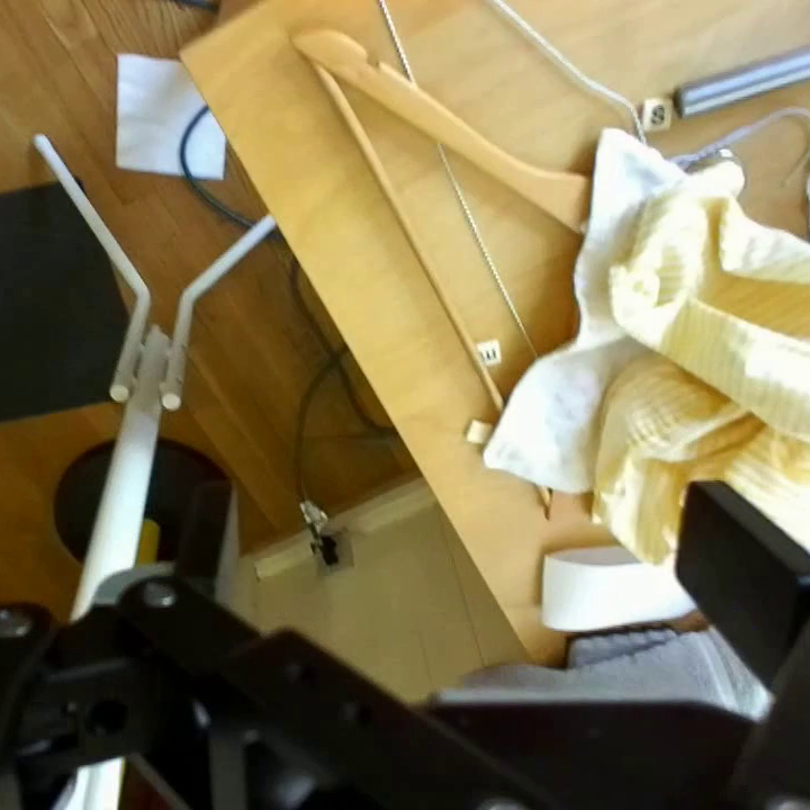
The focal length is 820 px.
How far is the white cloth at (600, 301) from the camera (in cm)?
63.4
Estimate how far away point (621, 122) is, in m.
0.55
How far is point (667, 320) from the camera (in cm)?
56.7
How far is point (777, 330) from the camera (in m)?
0.57
